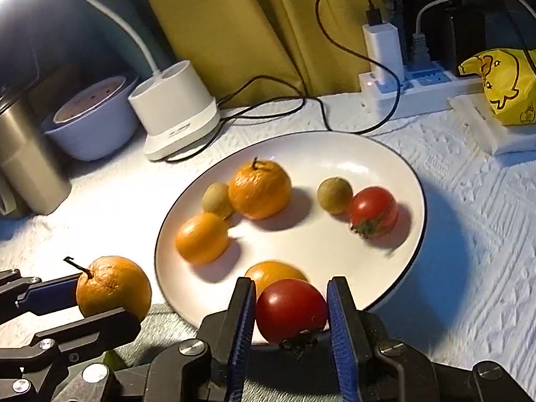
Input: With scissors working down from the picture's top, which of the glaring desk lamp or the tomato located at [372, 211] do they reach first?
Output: The glaring desk lamp.
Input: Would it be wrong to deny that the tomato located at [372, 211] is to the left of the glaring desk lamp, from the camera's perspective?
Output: No.
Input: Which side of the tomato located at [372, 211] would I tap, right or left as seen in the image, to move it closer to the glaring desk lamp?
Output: Right.
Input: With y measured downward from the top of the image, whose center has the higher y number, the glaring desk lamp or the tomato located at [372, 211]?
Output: The tomato.
